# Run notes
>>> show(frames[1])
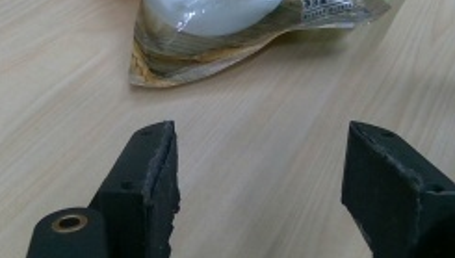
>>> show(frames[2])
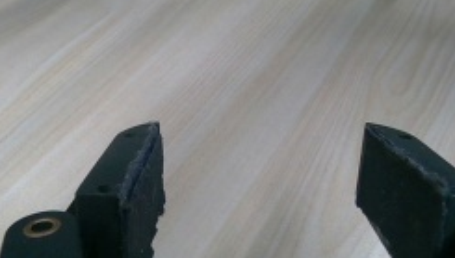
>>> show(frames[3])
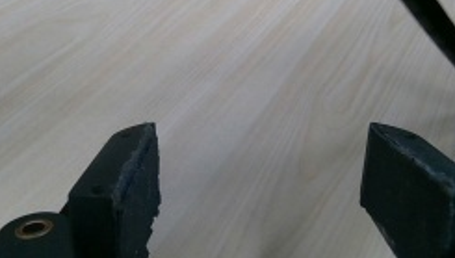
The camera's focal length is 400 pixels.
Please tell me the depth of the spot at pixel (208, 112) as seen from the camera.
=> Roughly 8.5 inches.
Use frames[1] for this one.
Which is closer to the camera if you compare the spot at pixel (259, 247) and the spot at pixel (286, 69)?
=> The spot at pixel (259, 247).
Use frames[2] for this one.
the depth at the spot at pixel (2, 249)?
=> Roughly 2.5 inches.
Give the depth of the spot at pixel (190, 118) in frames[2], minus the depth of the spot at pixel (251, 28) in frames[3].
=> -3.0 inches.
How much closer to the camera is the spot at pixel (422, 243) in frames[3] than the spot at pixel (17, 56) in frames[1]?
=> 5.7 inches.
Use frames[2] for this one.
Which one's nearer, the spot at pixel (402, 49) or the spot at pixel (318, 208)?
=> The spot at pixel (318, 208).
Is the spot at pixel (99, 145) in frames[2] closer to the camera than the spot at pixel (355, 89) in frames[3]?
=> Yes.
